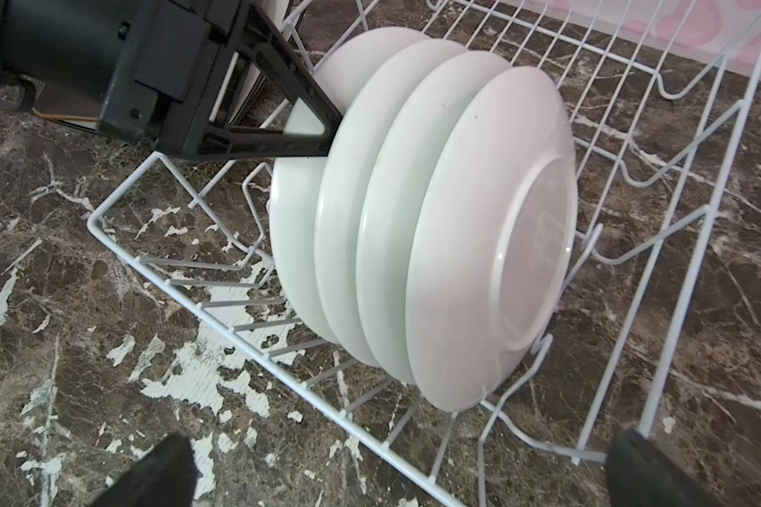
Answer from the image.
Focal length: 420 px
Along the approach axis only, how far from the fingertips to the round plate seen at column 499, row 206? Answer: It's 11.9 centimetres.
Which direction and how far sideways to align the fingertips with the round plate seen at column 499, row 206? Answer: Roughly 5.1 centimetres to the right.
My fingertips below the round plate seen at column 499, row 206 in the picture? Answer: Yes.
